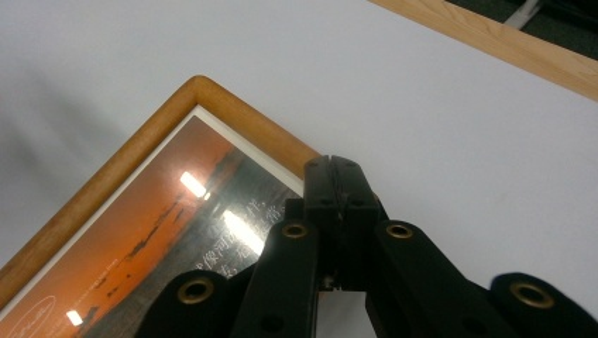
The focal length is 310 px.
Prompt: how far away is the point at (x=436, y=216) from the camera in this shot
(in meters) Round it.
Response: About 0.19 meters.

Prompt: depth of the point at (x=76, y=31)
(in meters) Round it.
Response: The point at (x=76, y=31) sits about 0.28 meters away.

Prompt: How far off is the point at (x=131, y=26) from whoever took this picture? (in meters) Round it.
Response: 0.29 meters, roughly.

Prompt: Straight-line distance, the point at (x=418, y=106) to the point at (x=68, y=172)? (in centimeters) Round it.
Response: Looks like 25 centimeters.

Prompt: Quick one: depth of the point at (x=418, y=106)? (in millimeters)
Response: Roughly 233 millimeters.

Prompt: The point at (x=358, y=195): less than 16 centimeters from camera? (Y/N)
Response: Y

